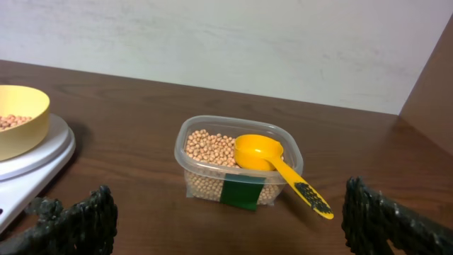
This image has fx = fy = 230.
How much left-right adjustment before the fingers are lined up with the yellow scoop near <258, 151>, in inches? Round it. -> Maybe 2 inches right.
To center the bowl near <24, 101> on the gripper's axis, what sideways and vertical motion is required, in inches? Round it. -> It's 11 inches left and 1 inch down.
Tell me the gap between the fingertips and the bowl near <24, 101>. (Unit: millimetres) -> Looks like 351 millimetres.
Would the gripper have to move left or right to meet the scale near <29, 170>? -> Confirmed: left.
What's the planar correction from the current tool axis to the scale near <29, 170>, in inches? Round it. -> You'd move 9 inches left and 3 inches down.
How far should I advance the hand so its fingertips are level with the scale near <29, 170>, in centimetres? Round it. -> Roughly 14 centimetres.
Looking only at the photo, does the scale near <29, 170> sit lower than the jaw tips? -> No.
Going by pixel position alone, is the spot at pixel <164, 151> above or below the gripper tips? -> In the image, the spot at pixel <164, 151> is above the gripper tips.
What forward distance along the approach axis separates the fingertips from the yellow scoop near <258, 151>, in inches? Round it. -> That'd be 8 inches.
